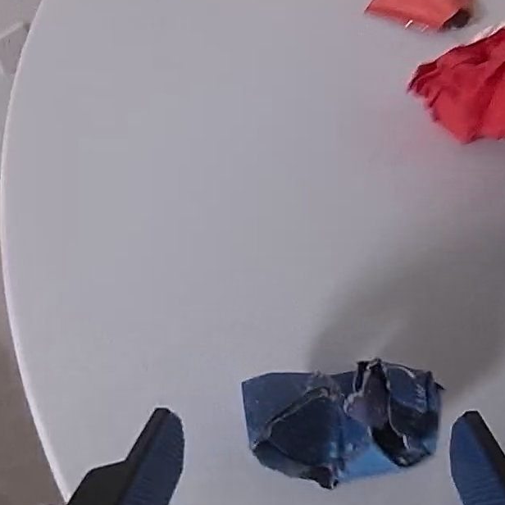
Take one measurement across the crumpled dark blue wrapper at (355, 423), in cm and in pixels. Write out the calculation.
Actual span ≈ 5.3 cm
Edges: (245, 438), (442, 412)
Span in pixels = √((442 − 245)² + (438 − 412)²) = 199 px
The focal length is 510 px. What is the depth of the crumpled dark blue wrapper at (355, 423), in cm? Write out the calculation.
Depth = focal length × actual span / span in pixels = 510 × 5.3 / 199 = 13.6 cm
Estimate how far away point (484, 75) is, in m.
0.15
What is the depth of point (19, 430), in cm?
85.8
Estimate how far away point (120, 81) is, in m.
0.20
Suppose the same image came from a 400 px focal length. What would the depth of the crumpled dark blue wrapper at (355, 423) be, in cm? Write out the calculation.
Depth = focal length × actual span / span in pixels = 400 × 5.3 / 199 = 10.7 cm
